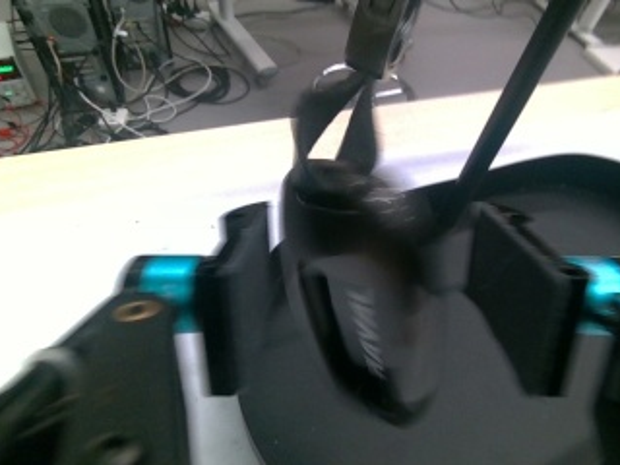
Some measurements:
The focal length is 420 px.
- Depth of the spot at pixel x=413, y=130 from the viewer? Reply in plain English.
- The estimated depth of the spot at pixel x=413, y=130 from the camera is 33.9 centimeters.
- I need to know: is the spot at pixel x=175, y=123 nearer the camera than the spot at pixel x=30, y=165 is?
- no
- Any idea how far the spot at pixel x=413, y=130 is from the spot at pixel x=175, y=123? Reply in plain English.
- Going straight from the spot at pixel x=413, y=130 to the spot at pixel x=175, y=123 covers 109.0 centimeters.
